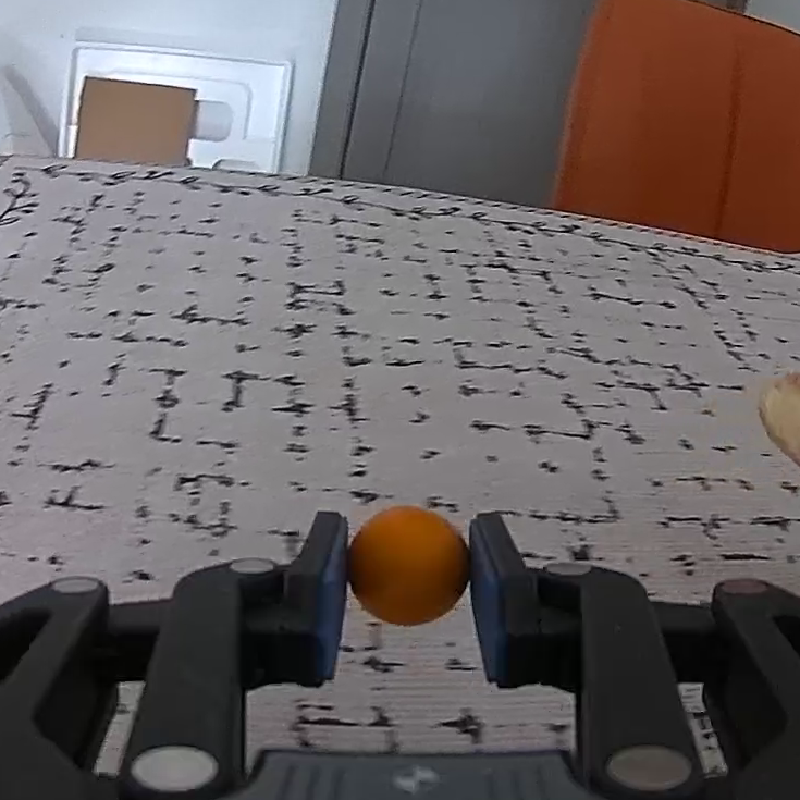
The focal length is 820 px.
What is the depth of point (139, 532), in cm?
22.1
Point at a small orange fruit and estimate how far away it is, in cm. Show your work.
Pixel: (406, 554)
Opposite edges: (408, 506), (408, 625)
Size in the image = 625 - 506 = 119 px
Actual size: about 2.0 cm
Depth = focal length * actual size / size in the image = 820 * 2.0 / 119 = 13.8 cm
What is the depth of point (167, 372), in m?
0.291
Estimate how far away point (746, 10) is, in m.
1.625
